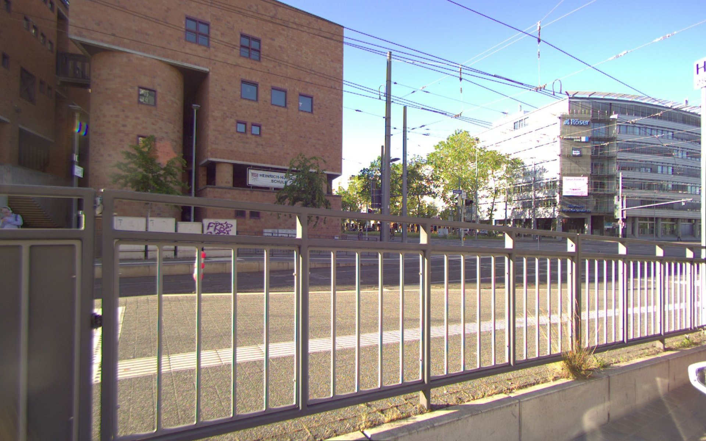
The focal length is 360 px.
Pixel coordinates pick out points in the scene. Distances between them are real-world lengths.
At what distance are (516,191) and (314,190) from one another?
63.0 m

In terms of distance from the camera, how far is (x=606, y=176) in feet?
220

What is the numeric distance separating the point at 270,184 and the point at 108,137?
1168 centimetres

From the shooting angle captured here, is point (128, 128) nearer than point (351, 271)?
No

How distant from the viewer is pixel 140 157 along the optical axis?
2031cm

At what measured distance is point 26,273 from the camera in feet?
27.9

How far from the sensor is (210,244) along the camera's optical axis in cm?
1325

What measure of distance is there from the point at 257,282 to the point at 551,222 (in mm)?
56038

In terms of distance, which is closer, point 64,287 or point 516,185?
point 64,287

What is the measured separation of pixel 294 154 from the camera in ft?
105

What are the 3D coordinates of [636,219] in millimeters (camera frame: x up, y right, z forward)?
(702, 53728, 69196)

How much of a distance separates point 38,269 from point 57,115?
33.8 meters

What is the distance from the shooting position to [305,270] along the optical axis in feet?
37.3

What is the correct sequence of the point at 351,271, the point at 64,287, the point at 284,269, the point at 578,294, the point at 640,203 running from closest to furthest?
the point at 578,294
the point at 64,287
the point at 351,271
the point at 284,269
the point at 640,203

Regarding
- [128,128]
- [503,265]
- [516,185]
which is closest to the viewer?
[503,265]

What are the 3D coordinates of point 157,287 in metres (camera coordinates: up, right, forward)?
(-1.34, -4.25, 7.78)

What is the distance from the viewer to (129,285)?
7922 millimetres

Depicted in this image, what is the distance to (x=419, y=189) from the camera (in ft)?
196

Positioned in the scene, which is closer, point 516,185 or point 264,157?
point 264,157

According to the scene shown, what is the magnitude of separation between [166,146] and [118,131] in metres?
3.05

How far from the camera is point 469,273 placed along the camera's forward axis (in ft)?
35.6

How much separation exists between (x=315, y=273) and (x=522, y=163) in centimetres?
6270

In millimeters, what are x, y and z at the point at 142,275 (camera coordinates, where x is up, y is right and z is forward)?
(-1324, -5657, 9624)
